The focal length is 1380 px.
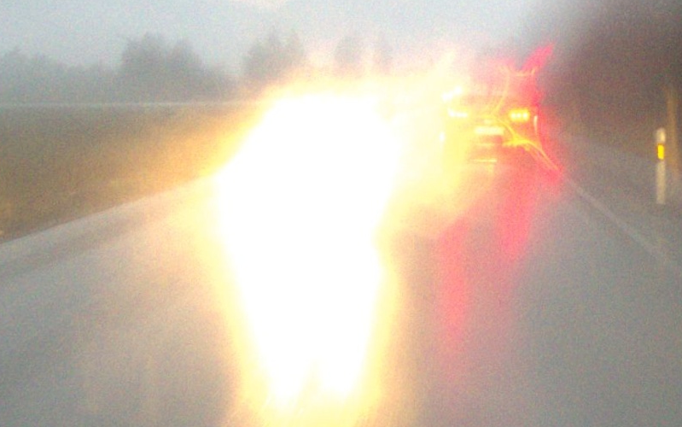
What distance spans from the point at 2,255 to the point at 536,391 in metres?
8.69

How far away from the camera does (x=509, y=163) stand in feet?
80.3

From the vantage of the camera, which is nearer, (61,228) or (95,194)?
(61,228)

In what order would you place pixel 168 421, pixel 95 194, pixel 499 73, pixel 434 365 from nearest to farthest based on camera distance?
pixel 168 421
pixel 434 365
pixel 95 194
pixel 499 73

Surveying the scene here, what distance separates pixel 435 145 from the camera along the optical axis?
24.4 meters

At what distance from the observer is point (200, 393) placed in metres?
7.30

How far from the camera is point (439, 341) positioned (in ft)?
28.1

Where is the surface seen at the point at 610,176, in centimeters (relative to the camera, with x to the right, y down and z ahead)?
(398, -51, 2015)

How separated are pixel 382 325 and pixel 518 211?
15.4 metres

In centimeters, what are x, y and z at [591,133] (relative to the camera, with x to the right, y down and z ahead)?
(439, -131, 2384)

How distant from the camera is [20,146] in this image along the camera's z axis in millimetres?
17051

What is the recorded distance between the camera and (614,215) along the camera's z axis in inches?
699

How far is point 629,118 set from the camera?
65.1ft

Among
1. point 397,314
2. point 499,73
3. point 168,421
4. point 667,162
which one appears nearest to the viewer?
point 168,421

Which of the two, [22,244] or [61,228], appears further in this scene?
[61,228]

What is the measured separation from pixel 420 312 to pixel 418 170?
14.8 meters

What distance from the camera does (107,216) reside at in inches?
755

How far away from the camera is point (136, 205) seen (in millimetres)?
20911

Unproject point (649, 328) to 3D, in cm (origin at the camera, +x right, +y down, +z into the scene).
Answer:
(203, 73, 902)

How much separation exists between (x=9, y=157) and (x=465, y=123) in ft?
31.7

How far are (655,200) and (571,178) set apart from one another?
4.57 m

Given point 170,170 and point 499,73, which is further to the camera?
point 170,170

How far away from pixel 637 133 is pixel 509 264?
516 cm
